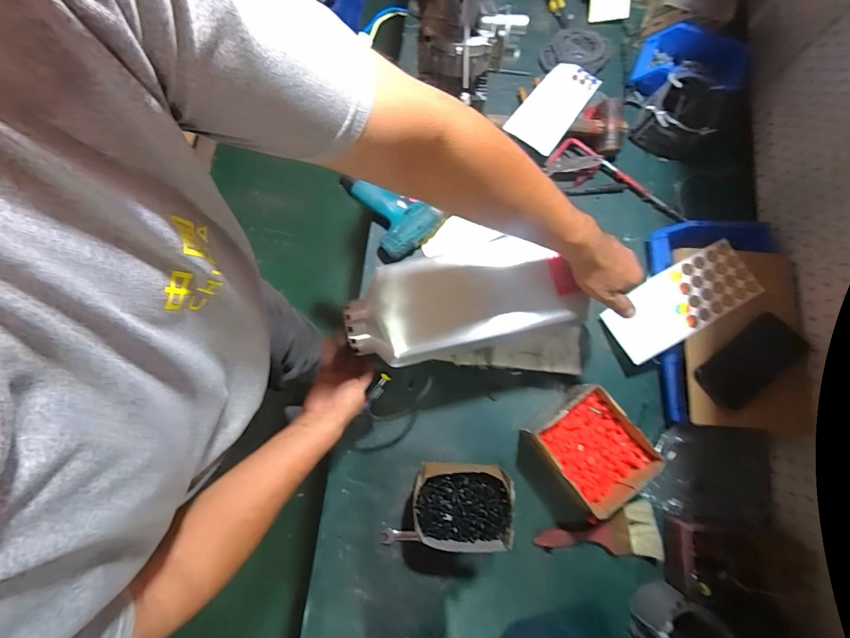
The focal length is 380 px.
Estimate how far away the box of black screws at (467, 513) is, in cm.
59.9
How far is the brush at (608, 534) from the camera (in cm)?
61.8
